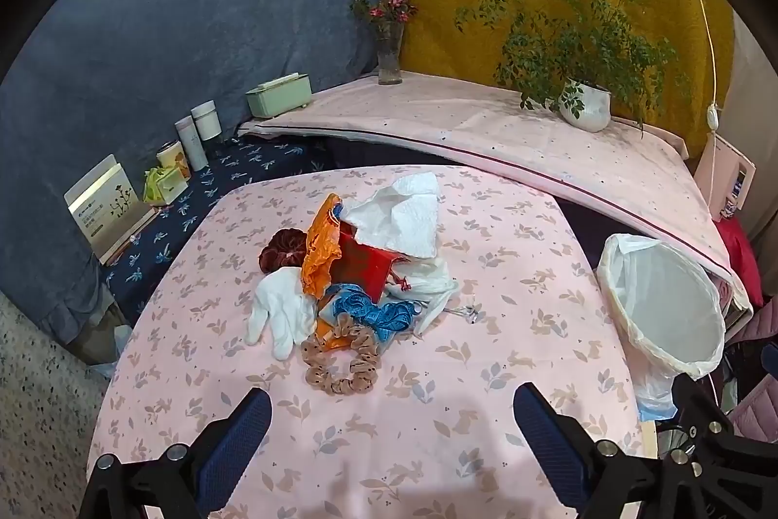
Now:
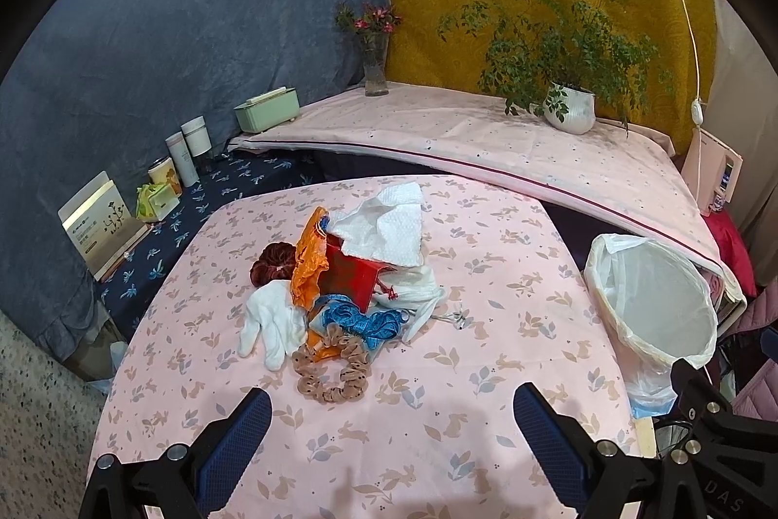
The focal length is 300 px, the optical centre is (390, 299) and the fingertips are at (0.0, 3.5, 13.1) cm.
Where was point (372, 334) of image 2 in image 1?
[383, 326]
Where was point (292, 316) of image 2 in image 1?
[302, 305]
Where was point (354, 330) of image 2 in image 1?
[366, 321]
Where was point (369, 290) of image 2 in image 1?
[381, 281]
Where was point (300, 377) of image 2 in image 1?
[309, 367]
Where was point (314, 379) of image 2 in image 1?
[323, 370]
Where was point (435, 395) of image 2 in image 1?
[445, 390]
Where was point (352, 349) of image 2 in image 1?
[362, 340]
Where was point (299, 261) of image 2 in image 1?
[311, 248]
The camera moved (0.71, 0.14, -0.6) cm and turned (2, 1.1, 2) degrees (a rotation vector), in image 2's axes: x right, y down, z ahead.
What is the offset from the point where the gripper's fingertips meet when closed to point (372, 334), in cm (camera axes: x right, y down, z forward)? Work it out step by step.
Same point in image 1: (383, 326)
Lens distortion: small
Without the rotation = (383, 326) rotated by (-2, -1.1, -2) degrees = (378, 337)
Shift in x = 378 − 372 = 6 px, too small to triangulate
Estimated depth ≈ 29.0 cm
Right of the camera = (x − centre x) × depth / focal length = (372 − 390) × 29.0 / 300 = -1.7 cm
Down from the camera = (y − centre y) × depth / focal length = (334 − 299) × 29.0 / 300 = 3.4 cm
From the fingertips = (right, down, depth) − fingertips = (-1.7, 3.4, 29.0) − (0.0, 3.5, 13.1) = (-1.7, -0.1, 15.9) cm
Would the fingertips close on that exact spot? no
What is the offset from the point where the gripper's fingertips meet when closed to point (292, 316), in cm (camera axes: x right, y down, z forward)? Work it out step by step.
Same point in image 1: (302, 305)
Lens distortion: small
Without the rotation = (302, 305) rotated by (-2, -1.1, -2) degrees = (296, 319)
Shift in x = 296 − 292 = 4 px, too small to triangulate
Estimated depth ≈ 31.7 cm
Right of the camera ≈ -10.7 cm
Down from the camera ≈ 1.9 cm
From the fingertips = (right, down, depth) − fingertips = (-10.7, 1.9, 31.7) − (0.0, 3.5, 13.1) = (-10.7, -1.6, 18.6) cm
Would the fingertips close on that exact spot? no
